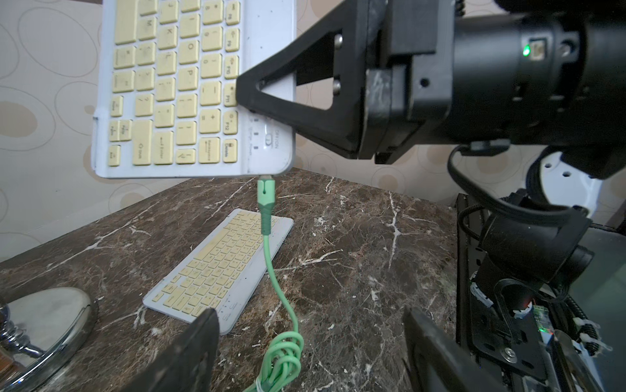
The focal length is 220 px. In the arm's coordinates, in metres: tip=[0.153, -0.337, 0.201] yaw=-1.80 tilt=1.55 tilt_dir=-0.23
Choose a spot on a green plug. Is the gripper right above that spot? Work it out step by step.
Green plug: pixel (266, 185)
Going straight down, the gripper lands: below the picture
Error right in the picture ≈ -0.026 m
Error up in the picture ≈ 0.058 m
Picture right, in the arm's axes = (cos(yaw), sin(yaw)) = (cos(-1.80), sin(-1.80)) = (-0.227, -0.974)
Picture up, in the arm's axes = (-sin(yaw), cos(yaw)) = (0.974, -0.227)
Move = error right × picture right + error up × picture up = -0.026 × (-0.227, -0.974) + 0.058 × (0.974, -0.227) = (0.062, 0.012) m
New position = tip + move = (0.153, -0.337) + (0.062, 0.012) = (0.215, -0.325) m
Distance to move = √(0.062² + 0.012²) = 0.063 m
Lined up (within 0.02 m)? 0.063 ≥ 0.02, so no
